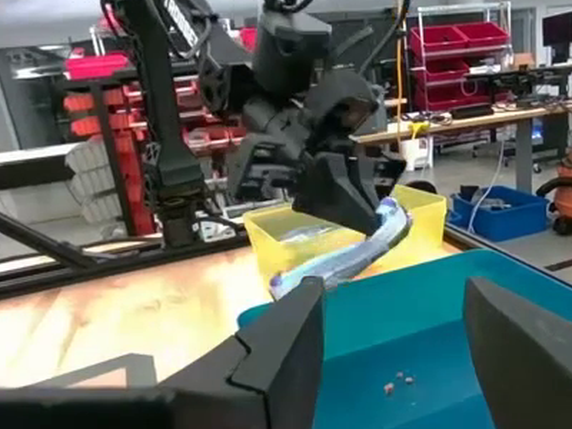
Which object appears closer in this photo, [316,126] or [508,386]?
[508,386]

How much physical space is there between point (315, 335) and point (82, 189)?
313.5cm

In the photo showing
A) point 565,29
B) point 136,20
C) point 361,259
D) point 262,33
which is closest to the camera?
point 361,259

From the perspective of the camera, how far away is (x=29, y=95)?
4.755m

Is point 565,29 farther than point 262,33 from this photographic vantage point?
Yes

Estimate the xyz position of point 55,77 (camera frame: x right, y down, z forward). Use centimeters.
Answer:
(-217.6, -130.6, 475.1)

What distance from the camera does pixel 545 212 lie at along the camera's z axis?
8.789 feet

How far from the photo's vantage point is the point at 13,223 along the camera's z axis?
0.714m

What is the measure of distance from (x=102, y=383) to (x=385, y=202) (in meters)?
0.310

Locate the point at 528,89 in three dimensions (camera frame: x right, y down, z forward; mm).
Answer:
(1754, -909, 3143)

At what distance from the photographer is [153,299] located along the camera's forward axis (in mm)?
623

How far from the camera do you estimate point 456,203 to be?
9.419ft

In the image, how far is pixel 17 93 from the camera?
474.5cm

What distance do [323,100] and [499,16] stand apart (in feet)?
16.194

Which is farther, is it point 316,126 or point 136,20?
point 136,20

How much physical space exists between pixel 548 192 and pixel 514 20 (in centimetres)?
256.4

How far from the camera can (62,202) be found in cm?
421.9

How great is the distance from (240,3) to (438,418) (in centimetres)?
471.5

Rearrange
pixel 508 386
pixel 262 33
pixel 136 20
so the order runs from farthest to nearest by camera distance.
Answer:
pixel 136 20 > pixel 262 33 > pixel 508 386

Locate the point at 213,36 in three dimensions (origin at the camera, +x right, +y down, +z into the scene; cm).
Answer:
(-7.4, -18.9, 50.6)

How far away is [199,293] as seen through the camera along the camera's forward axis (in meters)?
0.621

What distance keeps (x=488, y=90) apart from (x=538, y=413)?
11.561 ft

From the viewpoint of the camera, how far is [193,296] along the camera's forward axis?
0.614 meters
